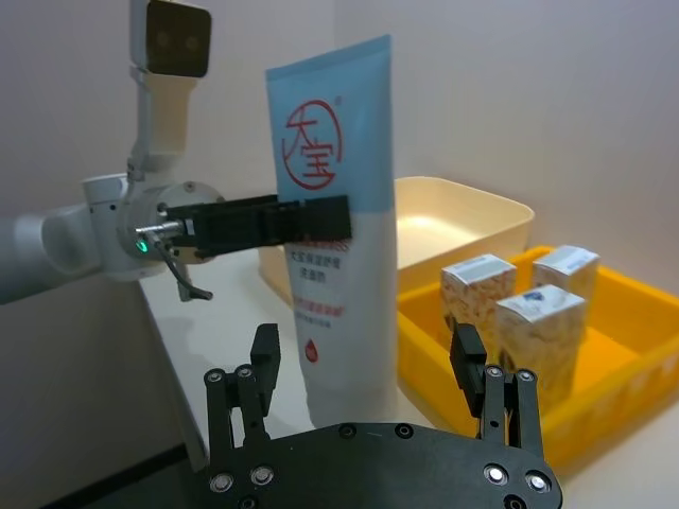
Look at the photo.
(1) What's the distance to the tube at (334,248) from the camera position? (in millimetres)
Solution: The depth is 178 mm.
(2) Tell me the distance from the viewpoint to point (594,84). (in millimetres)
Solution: It's roughly 474 mm from the lens.
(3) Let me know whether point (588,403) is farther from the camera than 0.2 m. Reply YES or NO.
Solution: YES
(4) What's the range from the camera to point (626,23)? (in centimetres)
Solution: I'd estimate 43.3 cm.
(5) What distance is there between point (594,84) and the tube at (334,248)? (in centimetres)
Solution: About 45.9 cm, straight-line.
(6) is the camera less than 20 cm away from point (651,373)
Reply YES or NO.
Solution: NO
